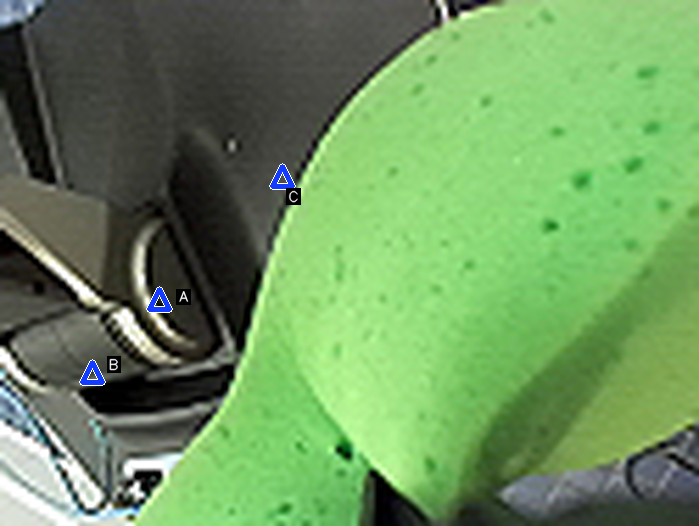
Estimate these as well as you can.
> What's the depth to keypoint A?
336 millimeters.
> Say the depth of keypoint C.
372 millimeters.
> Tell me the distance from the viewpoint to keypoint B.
363 millimeters.
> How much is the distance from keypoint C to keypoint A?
128 millimeters.
